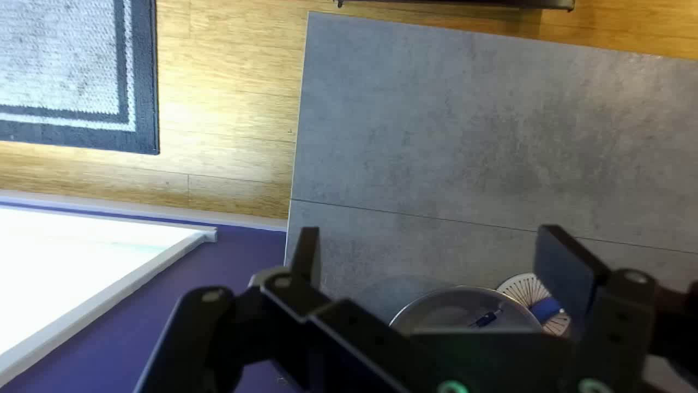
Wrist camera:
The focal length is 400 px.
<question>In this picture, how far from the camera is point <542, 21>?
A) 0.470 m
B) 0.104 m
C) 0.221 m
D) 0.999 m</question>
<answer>D</answer>
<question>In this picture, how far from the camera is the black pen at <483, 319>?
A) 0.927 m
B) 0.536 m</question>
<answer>B</answer>
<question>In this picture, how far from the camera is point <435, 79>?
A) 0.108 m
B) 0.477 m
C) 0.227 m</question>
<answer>B</answer>
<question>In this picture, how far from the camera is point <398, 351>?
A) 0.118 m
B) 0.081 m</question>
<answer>B</answer>
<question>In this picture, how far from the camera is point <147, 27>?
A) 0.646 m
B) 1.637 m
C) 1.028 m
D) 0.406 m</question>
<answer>C</answer>
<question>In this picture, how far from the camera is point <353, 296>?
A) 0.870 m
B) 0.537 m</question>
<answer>B</answer>
